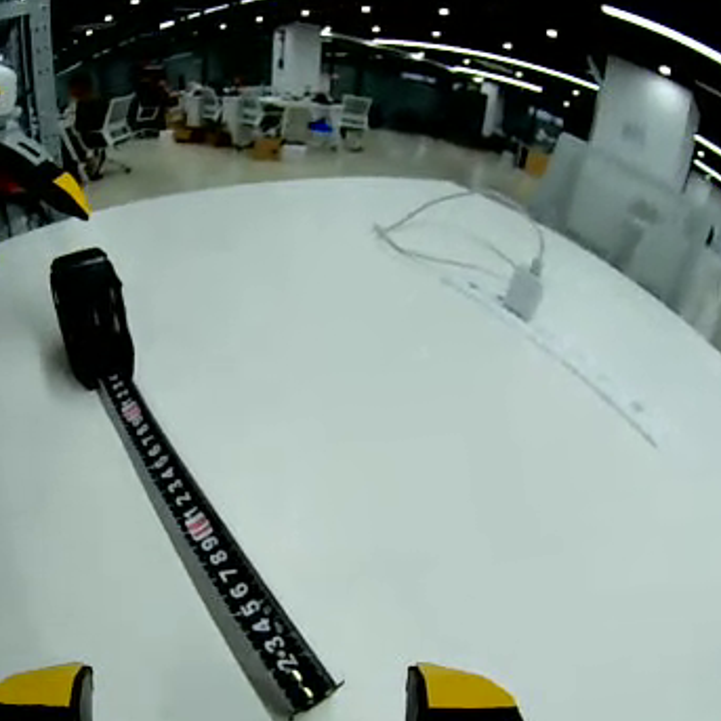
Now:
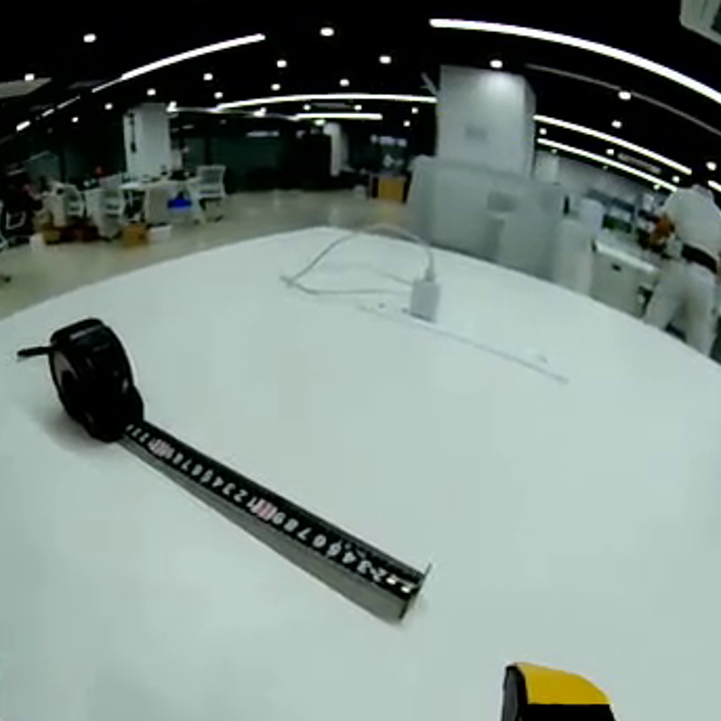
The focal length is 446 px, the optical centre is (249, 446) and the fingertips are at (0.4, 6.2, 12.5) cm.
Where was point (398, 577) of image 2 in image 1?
[306, 676]
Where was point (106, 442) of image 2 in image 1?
[87, 388]
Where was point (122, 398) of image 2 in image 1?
[114, 339]
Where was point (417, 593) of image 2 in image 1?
[320, 703]
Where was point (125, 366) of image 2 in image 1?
[115, 307]
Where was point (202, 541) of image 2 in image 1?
[132, 540]
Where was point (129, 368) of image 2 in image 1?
[122, 309]
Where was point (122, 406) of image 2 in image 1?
[111, 350]
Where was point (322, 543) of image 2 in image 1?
[241, 595]
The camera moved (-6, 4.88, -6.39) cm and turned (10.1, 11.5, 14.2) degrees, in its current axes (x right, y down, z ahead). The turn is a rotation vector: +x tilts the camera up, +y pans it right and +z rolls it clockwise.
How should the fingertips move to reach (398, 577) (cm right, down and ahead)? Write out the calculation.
Same point in image 1: (306, 676)
Lens distortion: significant, but it mostly cancels in the depth
With the camera's turn undone = (306, 676) rotated by (-10.1, -11.5, -14.2) degrees = (288, 767)
Disparity in y = 767 - 577 = 190 px
Pixels from centre = 767 - 446 = 321 px
Depth = (focal length · move down - pixels from centre · move ahead) / disparity = (446 · 4.88 - 321 · (-6.39)) / 190 = (2176.48 - (-2051.19)) / 190 = 4227.67 / 190 = 22.3 cm
Right of the camera ≈ 8.0 cm
Down from the camera ≈ 7.0 cm
From the fingertips = (right, down, depth) - fingertips = (8.0, 7.0, 22.3) - (0.4, 6.2, 12.5) = (7.6, 0.8, 9.8) cm
Between the fingers? no
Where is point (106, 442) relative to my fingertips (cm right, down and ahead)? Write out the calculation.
Same point in image 1: (87, 388)
Lens distortion: small
With the camera's turn undone = (87, 388) rotated by (-10.1, -11.5, -14.2) degrees = (-24, 522)
Disparity in x = -24 - 106 = -130 px
Pixels from centre = -24 - 249 = -273 px
Depth = (focal length · move right - pixels from centre · move ahead) / disparity = (446 · (-6) - (-273) · (-6.39)) / (-130) = (-2676 - 1744.47) / (-130) = -4420.47 / (-130) = 34.0 cm
Right of the camera ≈ -11.3 cm
Down from the camera ≈ -0.3 cm
From the fingertips = (right, down, depth) - fingertips = (-11.3, -0.3, 34.0) - (0.4, 6.2, 12.5) = (-11.7, -6.5, 21.5) cm
Between the fingers? no
